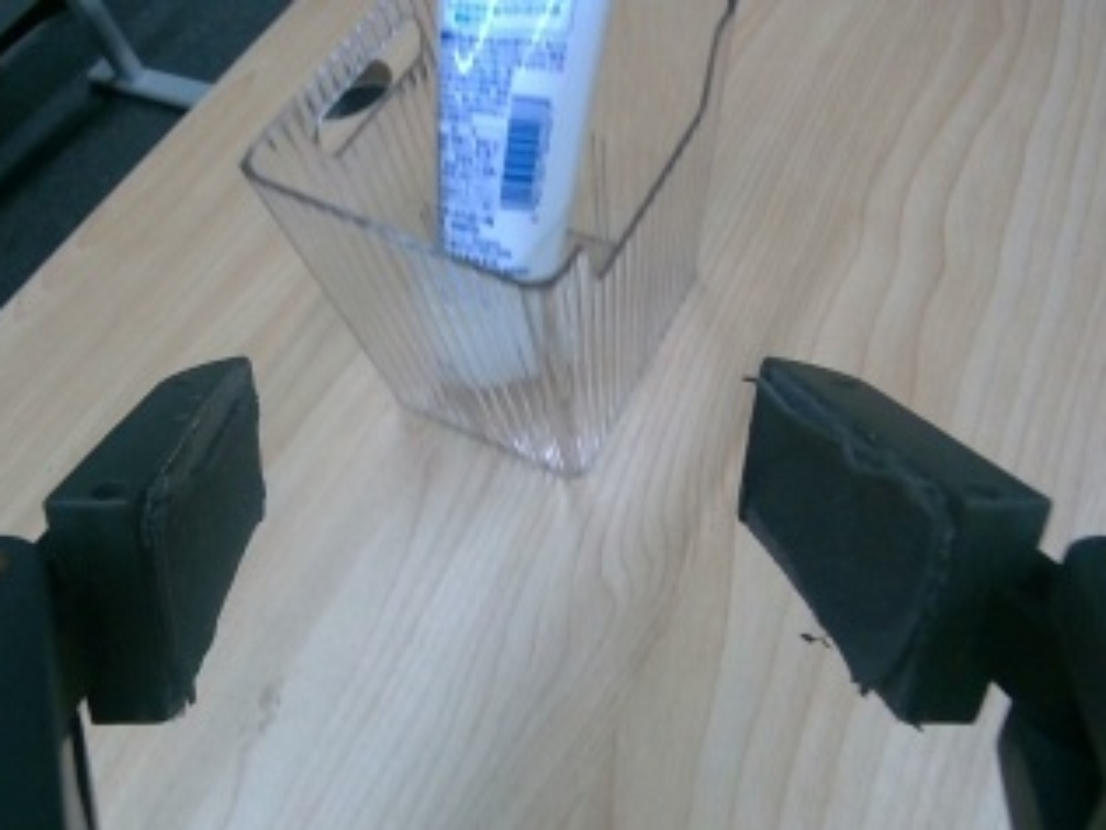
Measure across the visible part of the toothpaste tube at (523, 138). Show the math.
True size: about 4.2 cm
Opposite edges: (444, 133), (584, 142)
Apparent size = sqrt((584 - 444)^2 + (142 - 133)^2) = 140 px
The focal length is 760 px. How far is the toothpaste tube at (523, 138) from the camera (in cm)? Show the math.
Distance from the camera = focal length * true size / apparent size = 760 * 4.2 / 140 = 22.8 cm
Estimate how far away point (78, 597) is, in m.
0.07
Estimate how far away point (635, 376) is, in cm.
26.0
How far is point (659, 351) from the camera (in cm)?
27.1
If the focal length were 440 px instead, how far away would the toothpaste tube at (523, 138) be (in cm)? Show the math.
Distance from the camera = focal length * true size / apparent size = 440 * 4.2 / 140 = 13.2 cm
